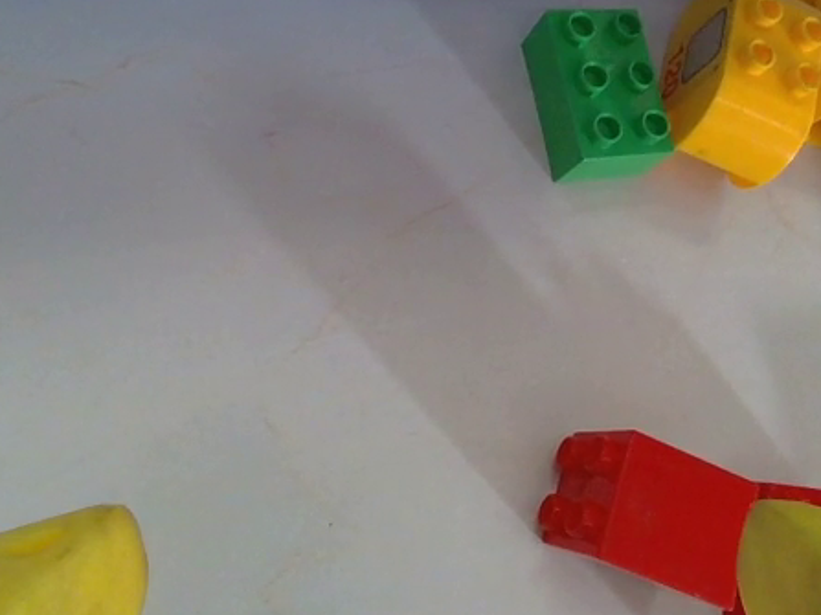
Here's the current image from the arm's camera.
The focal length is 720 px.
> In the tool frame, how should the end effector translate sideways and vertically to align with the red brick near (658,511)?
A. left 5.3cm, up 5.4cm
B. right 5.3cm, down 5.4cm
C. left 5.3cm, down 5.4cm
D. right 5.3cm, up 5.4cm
B.
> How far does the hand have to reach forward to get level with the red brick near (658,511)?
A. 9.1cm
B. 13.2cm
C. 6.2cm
C.
